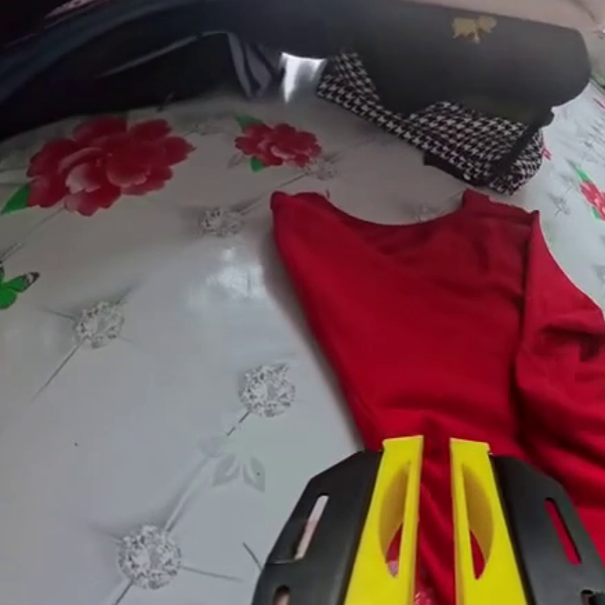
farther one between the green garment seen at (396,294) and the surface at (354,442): No green garment visible
